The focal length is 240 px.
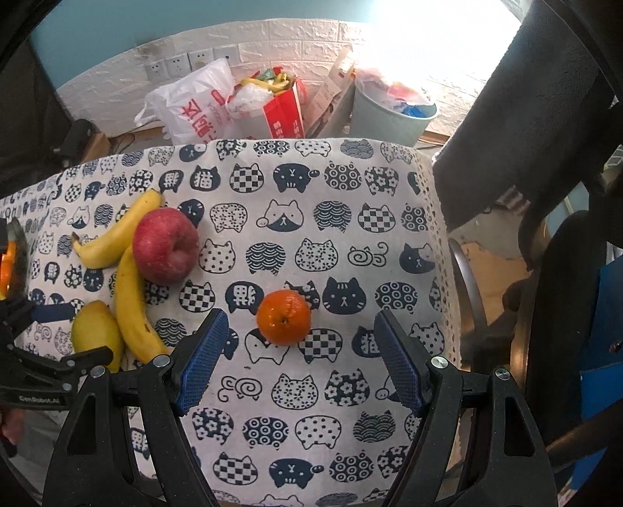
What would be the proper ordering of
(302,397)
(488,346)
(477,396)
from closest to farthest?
(477,396)
(302,397)
(488,346)

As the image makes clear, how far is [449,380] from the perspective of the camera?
61 millimetres

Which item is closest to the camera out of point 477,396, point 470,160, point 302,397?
point 477,396

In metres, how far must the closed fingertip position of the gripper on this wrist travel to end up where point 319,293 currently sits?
0.101

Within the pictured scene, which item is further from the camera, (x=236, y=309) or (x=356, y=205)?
(x=356, y=205)

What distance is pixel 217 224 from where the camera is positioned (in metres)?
0.251

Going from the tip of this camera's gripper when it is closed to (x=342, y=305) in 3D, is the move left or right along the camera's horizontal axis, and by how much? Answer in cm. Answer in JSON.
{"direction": "right", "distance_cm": 3.7}

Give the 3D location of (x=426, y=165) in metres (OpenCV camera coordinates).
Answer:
(0.164, -0.113, 0.267)

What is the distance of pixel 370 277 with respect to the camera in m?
0.227

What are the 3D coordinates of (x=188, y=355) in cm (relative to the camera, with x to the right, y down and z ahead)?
(-4.2, 3.8, 7.7)

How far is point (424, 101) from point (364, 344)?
1.903ft

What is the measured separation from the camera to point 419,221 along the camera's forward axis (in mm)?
238

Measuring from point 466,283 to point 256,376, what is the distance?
53.6 cm

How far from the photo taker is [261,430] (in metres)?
0.176

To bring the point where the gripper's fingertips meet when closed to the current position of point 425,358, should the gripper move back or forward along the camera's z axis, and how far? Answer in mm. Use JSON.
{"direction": "back", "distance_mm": 54}

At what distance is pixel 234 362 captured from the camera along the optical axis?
20.6 cm

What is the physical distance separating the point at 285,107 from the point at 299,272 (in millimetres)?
491

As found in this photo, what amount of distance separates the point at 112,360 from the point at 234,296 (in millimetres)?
146

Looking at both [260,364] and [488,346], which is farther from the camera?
[488,346]

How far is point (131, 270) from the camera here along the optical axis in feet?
0.668

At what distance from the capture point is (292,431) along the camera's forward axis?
0.177 metres

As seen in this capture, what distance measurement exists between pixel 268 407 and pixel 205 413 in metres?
0.063

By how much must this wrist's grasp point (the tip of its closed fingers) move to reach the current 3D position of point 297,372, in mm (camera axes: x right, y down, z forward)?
(-5, 74, 72)

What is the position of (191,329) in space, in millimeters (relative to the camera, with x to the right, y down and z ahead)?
(-111, 77, 216)

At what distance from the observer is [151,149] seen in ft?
0.858

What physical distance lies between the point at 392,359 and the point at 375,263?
0.153 meters
